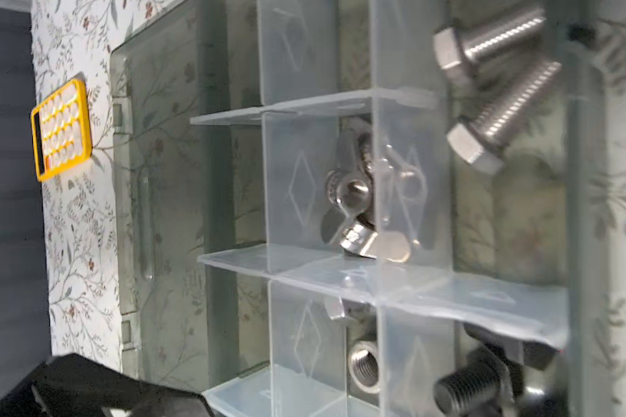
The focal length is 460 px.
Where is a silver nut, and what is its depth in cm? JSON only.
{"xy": [365, 366], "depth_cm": 23.5}
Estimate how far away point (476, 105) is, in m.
0.201
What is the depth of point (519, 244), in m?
0.190
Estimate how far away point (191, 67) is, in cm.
35.4
